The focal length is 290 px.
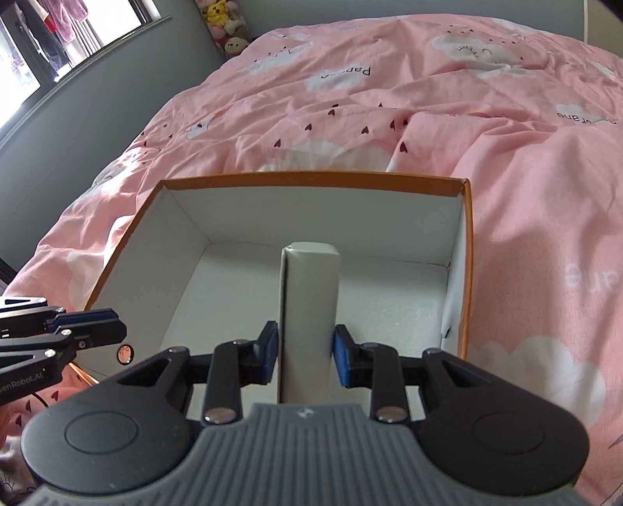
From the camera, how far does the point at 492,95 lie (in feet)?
1.244

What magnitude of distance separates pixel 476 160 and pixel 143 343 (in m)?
0.405

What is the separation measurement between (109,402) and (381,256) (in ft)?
0.881

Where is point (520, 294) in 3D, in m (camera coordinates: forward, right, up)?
(0.163, 0.149, -0.023)

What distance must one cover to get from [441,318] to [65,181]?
1650 mm

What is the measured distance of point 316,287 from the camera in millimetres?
131

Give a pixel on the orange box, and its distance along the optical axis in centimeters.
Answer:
[466, 249], 15.8 centimeters

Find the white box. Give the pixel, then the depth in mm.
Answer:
(310, 311), 132 mm

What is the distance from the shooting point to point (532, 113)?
13.18 inches

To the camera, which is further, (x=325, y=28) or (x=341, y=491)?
(x=325, y=28)

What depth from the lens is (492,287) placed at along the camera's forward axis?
0.614 ft

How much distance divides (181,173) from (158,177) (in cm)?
5.5

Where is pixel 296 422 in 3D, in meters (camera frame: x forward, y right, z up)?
(0.053, -0.002, -0.033)

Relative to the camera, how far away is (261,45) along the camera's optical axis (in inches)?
33.84

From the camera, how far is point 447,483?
34 mm

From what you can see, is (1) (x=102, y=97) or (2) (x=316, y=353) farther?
(1) (x=102, y=97)

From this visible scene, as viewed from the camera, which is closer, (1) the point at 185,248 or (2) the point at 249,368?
(2) the point at 249,368

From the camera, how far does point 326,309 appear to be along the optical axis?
13.2 cm

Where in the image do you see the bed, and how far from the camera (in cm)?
(525,194), 19.4 cm

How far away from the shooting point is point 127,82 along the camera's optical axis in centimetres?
122.2
